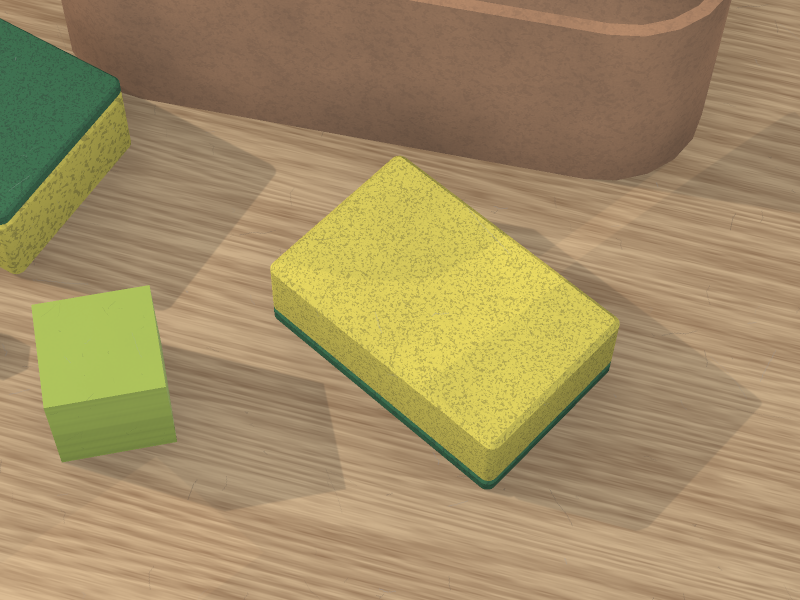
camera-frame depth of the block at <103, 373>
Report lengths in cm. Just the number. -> 59.9
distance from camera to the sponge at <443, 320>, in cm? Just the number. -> 61.8
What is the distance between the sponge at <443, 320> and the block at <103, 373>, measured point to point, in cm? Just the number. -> 11.7
